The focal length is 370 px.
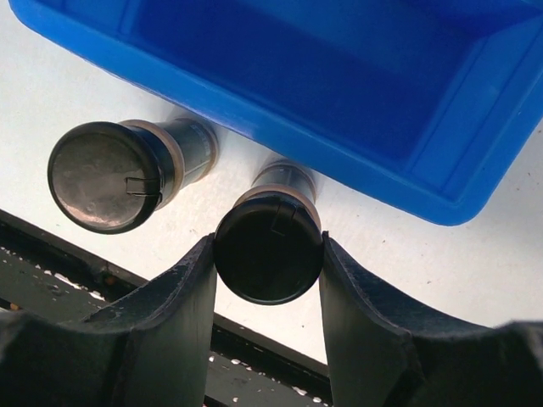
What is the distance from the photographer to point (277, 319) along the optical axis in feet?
0.842

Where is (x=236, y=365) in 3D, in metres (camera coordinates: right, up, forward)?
(-0.026, -0.119, 0.268)

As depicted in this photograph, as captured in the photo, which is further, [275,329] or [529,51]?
[275,329]

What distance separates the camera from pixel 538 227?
225mm

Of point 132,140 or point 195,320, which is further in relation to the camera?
point 132,140

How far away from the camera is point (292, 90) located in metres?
0.212

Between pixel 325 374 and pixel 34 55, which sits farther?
pixel 325 374

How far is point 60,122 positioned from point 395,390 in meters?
0.247

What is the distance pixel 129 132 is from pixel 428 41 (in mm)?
166

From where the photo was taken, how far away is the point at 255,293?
13.6 centimetres

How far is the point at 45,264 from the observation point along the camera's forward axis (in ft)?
0.857

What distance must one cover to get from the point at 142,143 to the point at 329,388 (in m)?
0.231

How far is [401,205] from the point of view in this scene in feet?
0.470

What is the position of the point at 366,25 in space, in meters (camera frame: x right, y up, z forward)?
(0.052, 0.098, 0.200)

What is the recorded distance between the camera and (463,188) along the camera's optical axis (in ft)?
0.464

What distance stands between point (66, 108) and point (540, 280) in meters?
0.323

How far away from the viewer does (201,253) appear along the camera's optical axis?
118mm

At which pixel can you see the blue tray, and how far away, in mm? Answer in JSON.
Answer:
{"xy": [317, 76], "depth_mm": 209}
